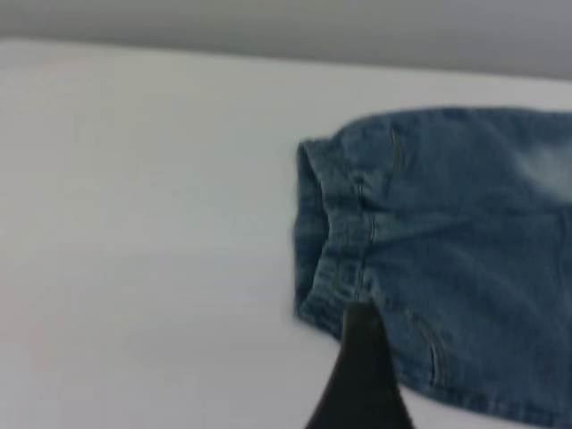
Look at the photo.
**Which is at less depth: the surface at (x=525, y=109) or the surface at (x=521, y=301)?**
surface at (x=521, y=301)

**The surface at (x=2, y=63) and the surface at (x=525, y=109): distance? Measure in cm.**
65.9

**The surface at (x=358, y=52) is it farther from camera than the surface at (x=197, y=319)?**
Yes.

**Distance from camera to the surface at (x=160, y=399): does it exceed 20 centimetres?**
Yes.

**how far apart the surface at (x=479, y=293) and the surface at (x=521, y=301)
Measure in cm.**
3.7

